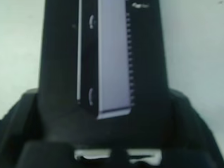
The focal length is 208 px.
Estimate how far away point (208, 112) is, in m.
0.15
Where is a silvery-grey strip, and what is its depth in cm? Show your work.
Pixel: (111, 44)
Endpoints: (98, 34), (127, 34)
Size in the image = 127 - 98 = 29 px
Real size ~ 1.4 cm
Depth = focal length * real size / size in the image = 208 * 1.4 / 29 = 10.0 cm
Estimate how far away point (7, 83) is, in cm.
14.8
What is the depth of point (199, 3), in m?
0.15
